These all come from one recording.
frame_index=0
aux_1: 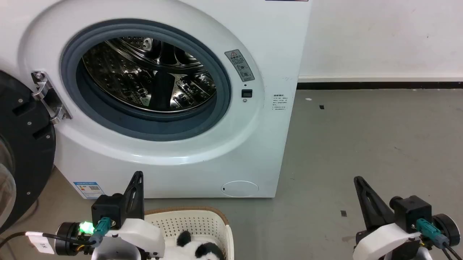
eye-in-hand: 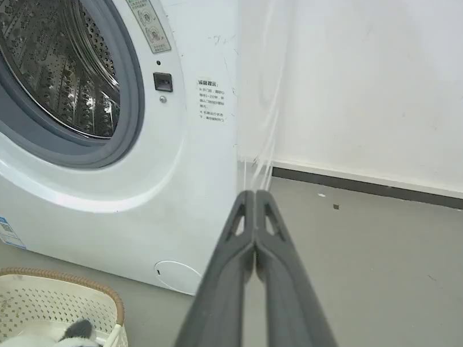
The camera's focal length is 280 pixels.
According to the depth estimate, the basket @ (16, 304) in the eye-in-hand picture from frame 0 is 555 mm from the camera.
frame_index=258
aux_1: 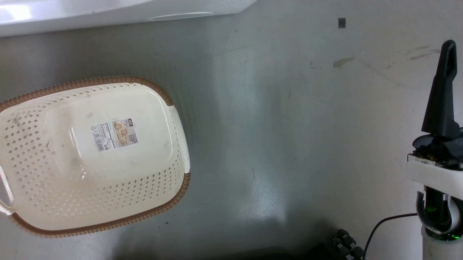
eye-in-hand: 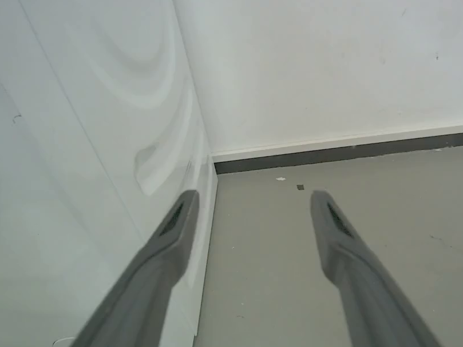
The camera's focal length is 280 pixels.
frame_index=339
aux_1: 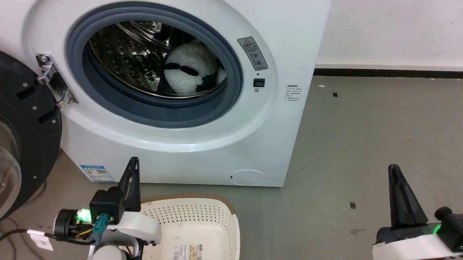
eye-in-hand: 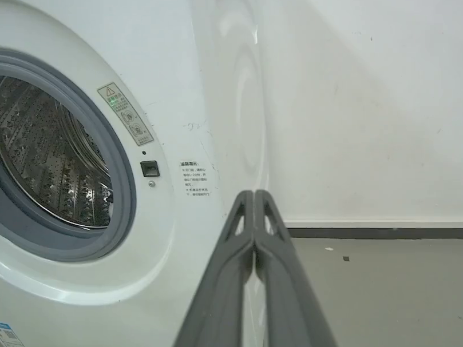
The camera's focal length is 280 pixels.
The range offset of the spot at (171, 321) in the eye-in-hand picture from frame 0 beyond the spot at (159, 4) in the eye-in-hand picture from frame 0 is 293 mm.
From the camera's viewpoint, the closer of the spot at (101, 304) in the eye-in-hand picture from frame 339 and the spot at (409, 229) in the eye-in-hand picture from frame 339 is the spot at (101, 304) in the eye-in-hand picture from frame 339.
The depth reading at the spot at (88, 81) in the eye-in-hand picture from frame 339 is 353 mm.
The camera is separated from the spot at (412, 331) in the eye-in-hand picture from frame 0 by 559 mm.
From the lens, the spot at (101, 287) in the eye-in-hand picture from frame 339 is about 509 mm away.
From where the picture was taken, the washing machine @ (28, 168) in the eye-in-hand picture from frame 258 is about 197 mm away.
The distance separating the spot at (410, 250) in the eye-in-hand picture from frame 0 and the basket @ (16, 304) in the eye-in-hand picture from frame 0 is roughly 936 mm.
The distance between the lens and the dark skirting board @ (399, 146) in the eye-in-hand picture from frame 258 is 743 mm.
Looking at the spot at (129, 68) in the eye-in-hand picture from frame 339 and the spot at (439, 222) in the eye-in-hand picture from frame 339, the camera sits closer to the spot at (129, 68) in the eye-in-hand picture from frame 339.
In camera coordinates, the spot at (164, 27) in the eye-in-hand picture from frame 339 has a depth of 288 mm.
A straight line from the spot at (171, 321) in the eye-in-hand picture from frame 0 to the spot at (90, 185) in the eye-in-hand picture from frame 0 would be 328 mm long.
